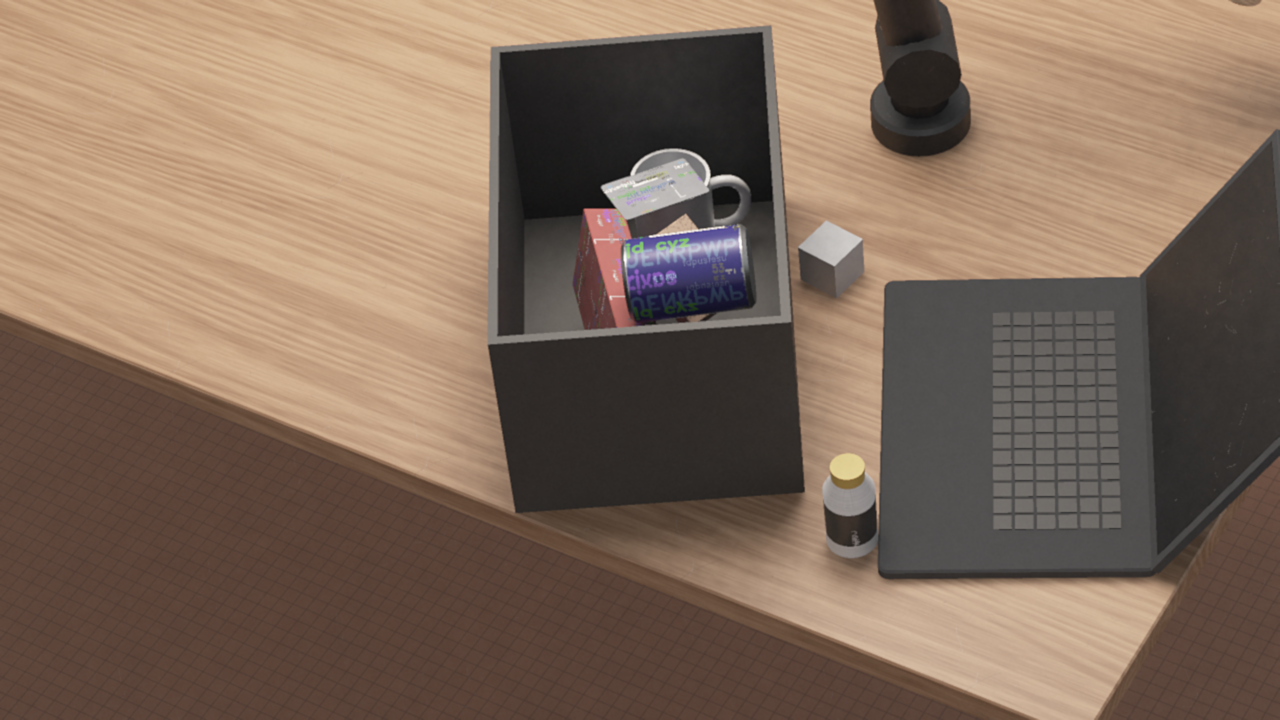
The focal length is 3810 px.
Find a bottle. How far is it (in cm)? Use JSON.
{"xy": [850, 508], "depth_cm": 329.8}
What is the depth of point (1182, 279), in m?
3.449
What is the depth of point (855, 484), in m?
3.289
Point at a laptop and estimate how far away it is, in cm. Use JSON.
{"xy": [1084, 404], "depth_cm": 342.9}
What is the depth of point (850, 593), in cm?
331.8
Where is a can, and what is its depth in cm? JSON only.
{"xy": [688, 273], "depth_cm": 329.4}
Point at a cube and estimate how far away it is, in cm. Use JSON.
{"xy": [831, 259], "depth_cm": 354.0}
